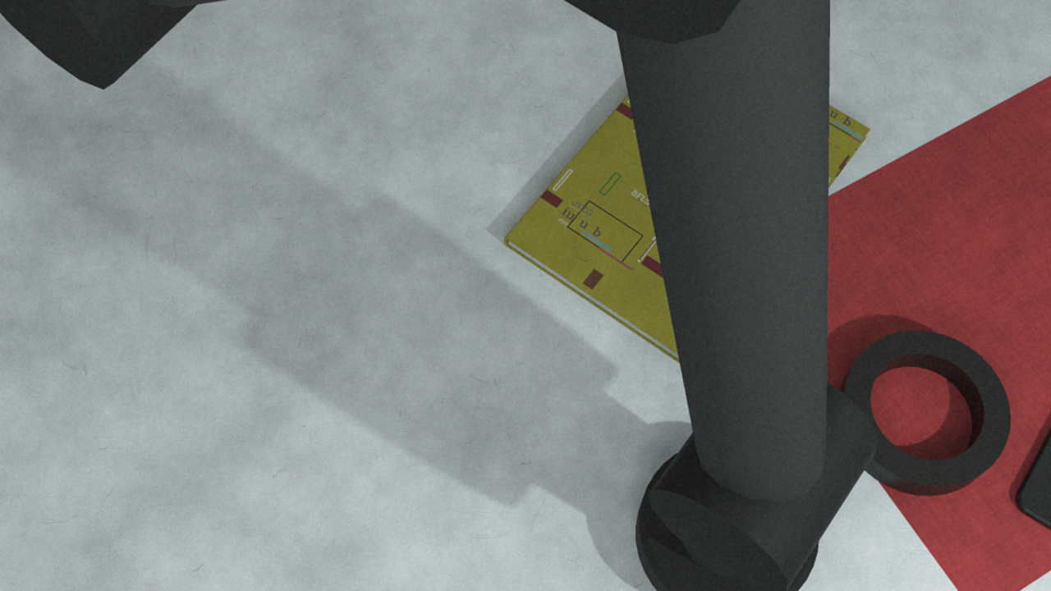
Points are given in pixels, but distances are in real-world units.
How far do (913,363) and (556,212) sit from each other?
27.5 centimetres

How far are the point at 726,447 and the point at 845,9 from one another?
0.536 meters

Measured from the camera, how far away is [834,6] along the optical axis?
98.2 cm

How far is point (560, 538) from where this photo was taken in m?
0.796

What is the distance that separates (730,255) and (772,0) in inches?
4.69

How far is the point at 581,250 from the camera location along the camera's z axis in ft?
2.861

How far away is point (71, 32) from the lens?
0.466 m

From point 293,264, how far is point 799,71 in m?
0.573

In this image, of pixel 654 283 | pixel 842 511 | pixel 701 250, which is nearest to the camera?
pixel 701 250

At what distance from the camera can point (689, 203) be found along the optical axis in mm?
417

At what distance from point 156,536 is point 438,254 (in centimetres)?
27.7

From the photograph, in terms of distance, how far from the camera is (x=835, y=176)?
900mm

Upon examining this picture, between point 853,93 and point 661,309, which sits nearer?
point 661,309

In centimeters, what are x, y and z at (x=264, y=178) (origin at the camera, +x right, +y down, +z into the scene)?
(-19.7, -8.9, 91.1)

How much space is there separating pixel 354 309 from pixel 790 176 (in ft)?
1.671

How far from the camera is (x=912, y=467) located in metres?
0.792

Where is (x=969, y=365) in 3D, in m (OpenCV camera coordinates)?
(0.304, 0.048, 0.823)

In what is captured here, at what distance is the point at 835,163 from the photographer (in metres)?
0.904

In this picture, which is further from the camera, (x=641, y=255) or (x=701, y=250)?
(x=641, y=255)

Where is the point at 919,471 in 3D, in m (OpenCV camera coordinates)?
(0.259, 0.116, 0.791)

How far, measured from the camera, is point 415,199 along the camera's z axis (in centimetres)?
90.4

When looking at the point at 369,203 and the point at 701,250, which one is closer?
the point at 701,250

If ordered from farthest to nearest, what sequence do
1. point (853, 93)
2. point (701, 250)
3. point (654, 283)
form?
point (853, 93)
point (654, 283)
point (701, 250)
